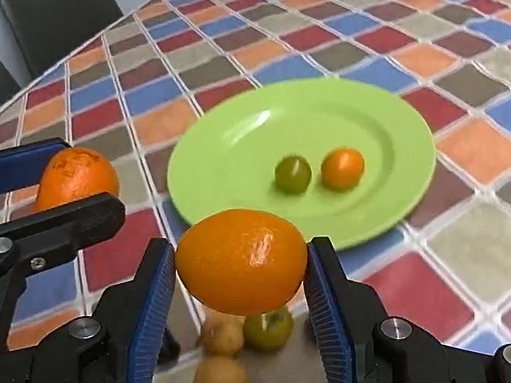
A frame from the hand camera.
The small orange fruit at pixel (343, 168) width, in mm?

Somewhere near 32 mm.

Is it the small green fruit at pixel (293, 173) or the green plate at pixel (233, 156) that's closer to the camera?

The small green fruit, it seems.

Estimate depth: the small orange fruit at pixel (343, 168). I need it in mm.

Close to 299 mm.

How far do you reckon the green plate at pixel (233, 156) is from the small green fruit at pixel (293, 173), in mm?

roughly 75 mm

